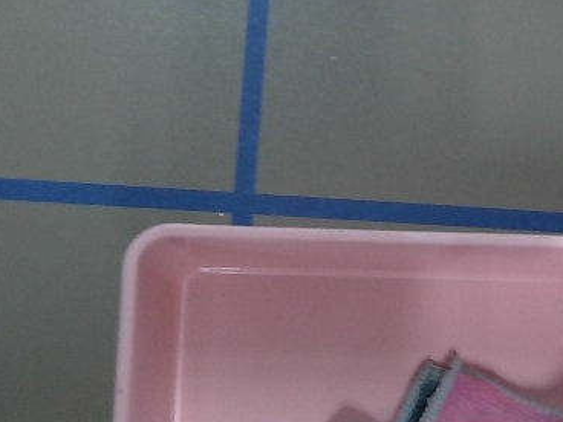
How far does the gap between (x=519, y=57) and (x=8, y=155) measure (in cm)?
25.1

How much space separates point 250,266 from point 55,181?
0.100m

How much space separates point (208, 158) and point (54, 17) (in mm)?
100

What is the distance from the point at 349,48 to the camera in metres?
0.349

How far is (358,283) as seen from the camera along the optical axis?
1.080 feet

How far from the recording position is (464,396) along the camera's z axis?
1.057 feet

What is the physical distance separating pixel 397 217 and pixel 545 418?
0.114 m

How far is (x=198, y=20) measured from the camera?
0.346 meters

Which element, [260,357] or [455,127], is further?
[455,127]

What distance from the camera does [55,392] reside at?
32.2 cm

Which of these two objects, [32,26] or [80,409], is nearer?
[80,409]

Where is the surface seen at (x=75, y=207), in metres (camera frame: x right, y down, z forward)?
(-0.096, -0.002, 0.333)

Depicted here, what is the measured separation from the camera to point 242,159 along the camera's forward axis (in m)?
0.339

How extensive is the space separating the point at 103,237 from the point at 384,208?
5.28 inches

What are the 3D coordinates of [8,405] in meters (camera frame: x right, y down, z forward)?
(-0.124, 0.089, 0.320)

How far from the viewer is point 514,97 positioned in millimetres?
350

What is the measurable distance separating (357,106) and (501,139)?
72 millimetres

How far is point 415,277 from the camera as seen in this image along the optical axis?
1.082 ft

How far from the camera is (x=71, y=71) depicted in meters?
0.340

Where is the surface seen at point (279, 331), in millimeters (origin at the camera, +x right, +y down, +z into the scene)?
(-1, 56, 326)
